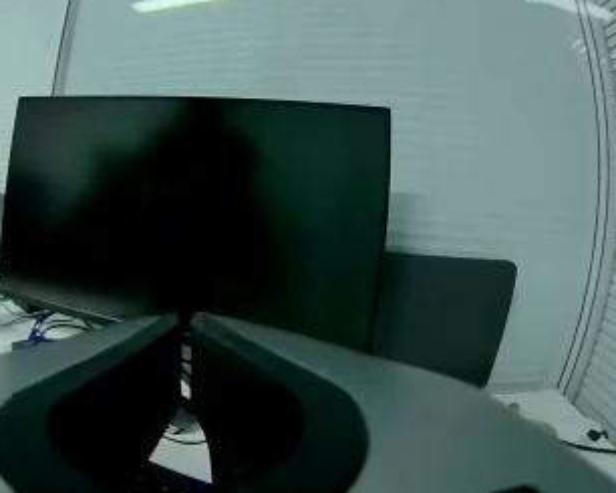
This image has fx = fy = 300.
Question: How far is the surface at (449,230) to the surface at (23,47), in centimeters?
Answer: about 121 centimeters

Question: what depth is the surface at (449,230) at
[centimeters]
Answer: about 59 centimeters

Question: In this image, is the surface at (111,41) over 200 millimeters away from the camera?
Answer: yep

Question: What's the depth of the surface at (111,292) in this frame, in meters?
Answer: about 0.40 meters

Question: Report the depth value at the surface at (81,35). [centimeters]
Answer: about 51 centimeters

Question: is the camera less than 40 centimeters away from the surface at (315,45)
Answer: nope

